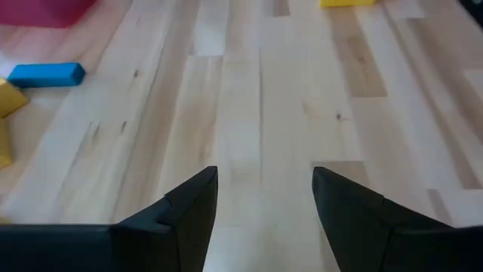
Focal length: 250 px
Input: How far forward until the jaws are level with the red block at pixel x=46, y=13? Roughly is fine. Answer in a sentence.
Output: Depth-wise, along the approach, the red block at pixel x=46, y=13 lies in front of the fingers by 11 inches.
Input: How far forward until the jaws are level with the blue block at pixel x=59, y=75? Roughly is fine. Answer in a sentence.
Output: Depth-wise, along the approach, the blue block at pixel x=59, y=75 lies in front of the fingers by 7 inches.
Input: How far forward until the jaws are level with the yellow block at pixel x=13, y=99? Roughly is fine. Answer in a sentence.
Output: Depth-wise, along the approach, the yellow block at pixel x=13, y=99 lies in front of the fingers by 6 inches.
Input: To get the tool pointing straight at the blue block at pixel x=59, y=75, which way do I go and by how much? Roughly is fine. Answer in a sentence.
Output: To line the gripper up with the blue block at pixel x=59, y=75, it should move 9 inches to the left and 1 inch up.
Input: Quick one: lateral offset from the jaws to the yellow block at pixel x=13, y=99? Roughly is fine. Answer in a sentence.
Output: The TCP must translate sideways to align with the yellow block at pixel x=13, y=99, by 10 inches to the left.
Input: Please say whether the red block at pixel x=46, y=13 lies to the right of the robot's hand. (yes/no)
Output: no
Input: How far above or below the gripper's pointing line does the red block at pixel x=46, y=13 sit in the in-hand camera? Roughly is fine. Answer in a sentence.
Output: For the arm to point straight at the red block at pixel x=46, y=13, its up/down shift in the gripper's own frame is 4 inches up.
